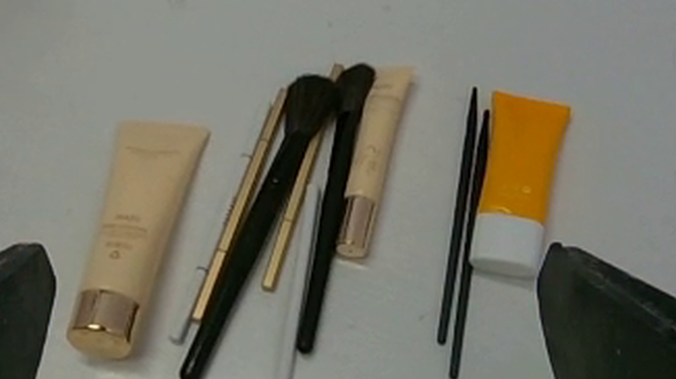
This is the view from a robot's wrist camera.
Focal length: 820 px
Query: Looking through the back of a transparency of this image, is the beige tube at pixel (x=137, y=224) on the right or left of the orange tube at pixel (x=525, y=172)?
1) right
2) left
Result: 1) right
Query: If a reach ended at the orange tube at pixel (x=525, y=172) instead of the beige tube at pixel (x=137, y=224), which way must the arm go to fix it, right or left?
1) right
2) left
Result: 2) left
